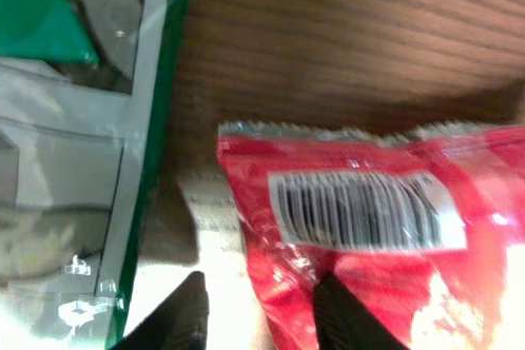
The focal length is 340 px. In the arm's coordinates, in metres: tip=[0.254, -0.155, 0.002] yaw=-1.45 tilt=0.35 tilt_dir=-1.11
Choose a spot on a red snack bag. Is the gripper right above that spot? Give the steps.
Red snack bag: pixel (442, 220)
Spot straight below the gripper: (254, 290)
Offset right in the image: about 0.043 m
Offset up in the image: about 0.024 m
Image right, in the arm's axes = (cos(yaw), sin(yaw)) = (cos(-1.45), sin(-1.45)) = (0.121, -0.993)
Image up, in the arm's axes = (-sin(yaw), cos(yaw)) = (0.993, 0.121)
Move = offset right * image right + offset up * image up = 0.043 * (0.121, -0.993) + 0.024 * (0.993, 0.121) = (0.029, -0.040) m
Target = tip + move = (0.254, -0.155) + (0.029, -0.040) = (0.283, -0.195) m
Length of the move = sqrt(0.029^2 + (-0.040)^2) = 0.049 m
Lined up (within 0.02 m)? 0.049 >= 0.02, so no
